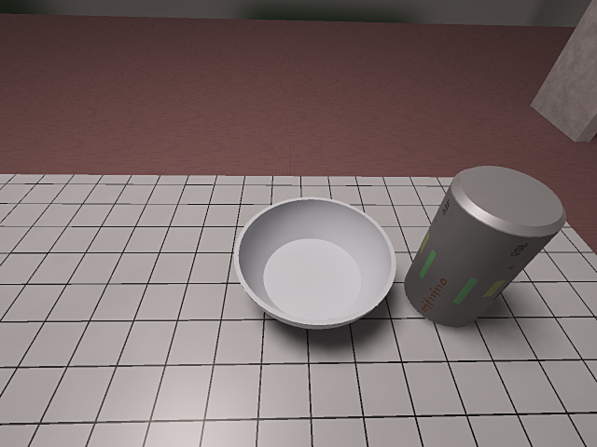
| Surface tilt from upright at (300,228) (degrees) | 33° |
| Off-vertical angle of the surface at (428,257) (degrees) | 0° |
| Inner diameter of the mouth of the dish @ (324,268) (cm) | 12.5 cm |
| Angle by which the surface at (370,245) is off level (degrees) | 64° |
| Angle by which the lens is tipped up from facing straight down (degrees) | 44° |
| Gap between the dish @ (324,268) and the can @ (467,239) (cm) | 1.8 cm |
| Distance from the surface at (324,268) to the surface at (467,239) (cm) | 12.9 cm |
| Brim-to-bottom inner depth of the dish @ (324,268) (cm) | 3.7 cm |
